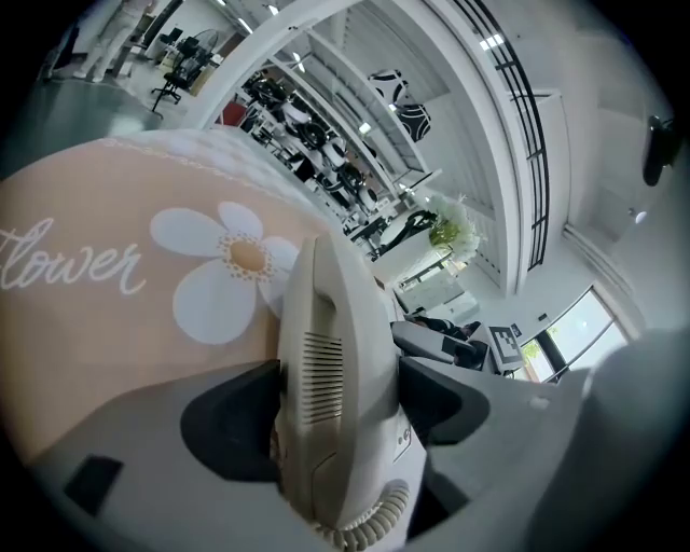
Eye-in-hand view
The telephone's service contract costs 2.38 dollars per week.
Question: Which one is more distant from the lens: the handset near (323, 367) or the spot at (396, 133)?
Answer: spot at (396, 133)

Question: Work out how far the spot at (232, 270) is from the camera's viewpoint. Use centimetres. Digits only.
Answer: 13.2

Question: What's the distance from my viewpoint to the spot at (440, 247)? Use centimetres. Digits only.
Answer: 30.6

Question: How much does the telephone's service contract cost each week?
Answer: 2.38 dollars

Question: how far between the spot at (443, 216) and the handset near (323, 367)
Use centimetres. Digits only.
Answer: 30.9

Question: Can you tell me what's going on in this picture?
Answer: A gripper's dark fingers are around a beige corded telephone beside a peach surface with a flower print, with a bright, busy workspace of chairs and equipment in the background.

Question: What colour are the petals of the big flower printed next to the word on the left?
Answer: The petals are white.

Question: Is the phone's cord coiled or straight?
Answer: It's coiled.

